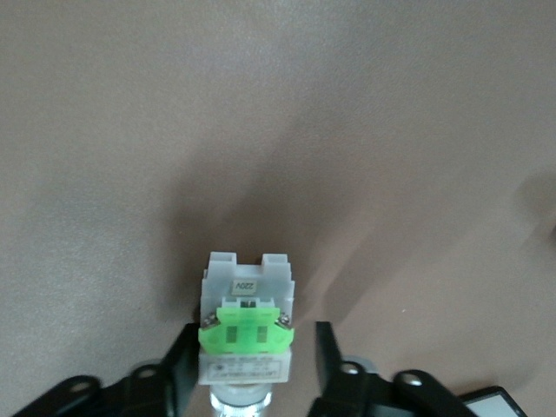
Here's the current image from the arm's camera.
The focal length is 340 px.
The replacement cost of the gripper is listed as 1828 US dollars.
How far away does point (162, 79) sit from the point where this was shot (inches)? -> Around 4.9 in
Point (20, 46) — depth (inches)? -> Around 4.5 in
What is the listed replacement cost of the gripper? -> 1828 US dollars
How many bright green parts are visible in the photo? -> There is one bright green part.
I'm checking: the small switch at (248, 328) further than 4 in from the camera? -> Yep
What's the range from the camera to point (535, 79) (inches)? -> Around 5.7 in
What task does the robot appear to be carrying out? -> Handling a small component with a gripper
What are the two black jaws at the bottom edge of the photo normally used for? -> Gripping and holding objects
